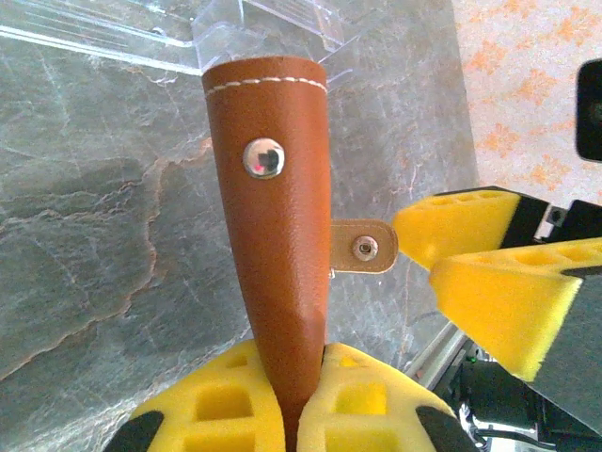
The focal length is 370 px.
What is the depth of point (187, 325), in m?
0.143
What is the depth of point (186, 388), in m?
0.070
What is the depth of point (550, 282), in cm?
9.9
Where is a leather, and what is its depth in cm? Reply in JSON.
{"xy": [270, 98], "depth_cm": 5.8}
